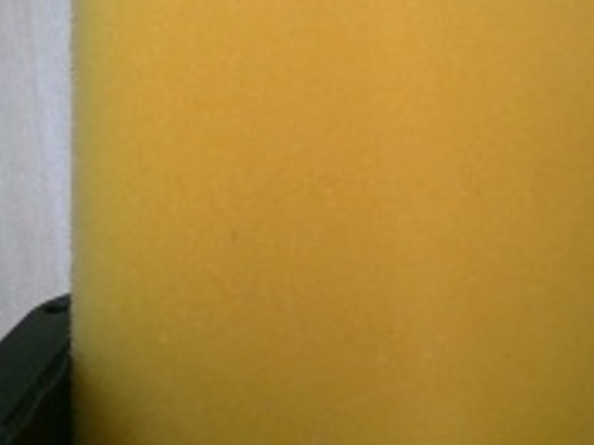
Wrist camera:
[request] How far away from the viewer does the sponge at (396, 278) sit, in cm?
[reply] 7 cm
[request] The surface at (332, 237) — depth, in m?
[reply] 0.07 m
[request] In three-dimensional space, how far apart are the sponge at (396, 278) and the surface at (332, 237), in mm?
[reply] 7 mm
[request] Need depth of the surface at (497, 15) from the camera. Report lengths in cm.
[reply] 7 cm
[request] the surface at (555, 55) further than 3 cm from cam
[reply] Yes
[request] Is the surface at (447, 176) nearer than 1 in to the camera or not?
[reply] No
